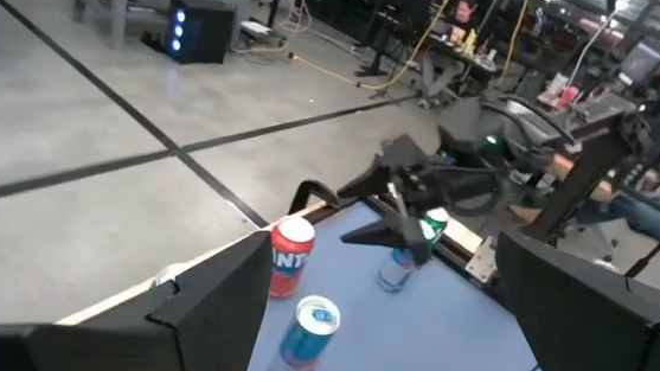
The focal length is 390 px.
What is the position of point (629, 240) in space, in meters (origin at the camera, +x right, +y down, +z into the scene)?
(2.390, 0.435, 2.908)

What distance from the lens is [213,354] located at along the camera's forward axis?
7.3 centimetres

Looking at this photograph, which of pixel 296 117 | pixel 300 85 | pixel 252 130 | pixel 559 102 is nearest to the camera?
pixel 559 102

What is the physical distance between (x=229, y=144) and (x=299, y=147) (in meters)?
0.474

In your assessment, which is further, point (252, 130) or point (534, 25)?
point (534, 25)

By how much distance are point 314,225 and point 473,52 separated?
10.985 feet

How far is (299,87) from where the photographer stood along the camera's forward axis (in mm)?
3446

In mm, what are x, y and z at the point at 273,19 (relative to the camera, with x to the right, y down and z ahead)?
(-602, -1769, 4088)

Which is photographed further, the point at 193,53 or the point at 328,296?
the point at 193,53

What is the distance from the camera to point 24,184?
63.58 inches

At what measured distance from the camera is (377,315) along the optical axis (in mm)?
634

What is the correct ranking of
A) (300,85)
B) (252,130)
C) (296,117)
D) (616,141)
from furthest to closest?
(300,85)
(296,117)
(252,130)
(616,141)

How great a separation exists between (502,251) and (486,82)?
3873 millimetres

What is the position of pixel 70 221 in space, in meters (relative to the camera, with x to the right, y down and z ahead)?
(-1.018, 0.139, 1.549)

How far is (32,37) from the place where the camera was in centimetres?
256.9

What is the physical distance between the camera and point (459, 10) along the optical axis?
3.436m

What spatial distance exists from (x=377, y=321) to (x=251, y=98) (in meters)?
2.550

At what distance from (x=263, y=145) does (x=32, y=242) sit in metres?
1.305

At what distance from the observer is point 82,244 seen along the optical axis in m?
1.486

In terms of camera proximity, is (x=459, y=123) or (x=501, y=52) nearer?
(x=459, y=123)

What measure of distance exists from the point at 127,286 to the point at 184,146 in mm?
969

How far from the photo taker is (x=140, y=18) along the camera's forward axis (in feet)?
9.453

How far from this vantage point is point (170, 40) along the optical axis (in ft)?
9.581
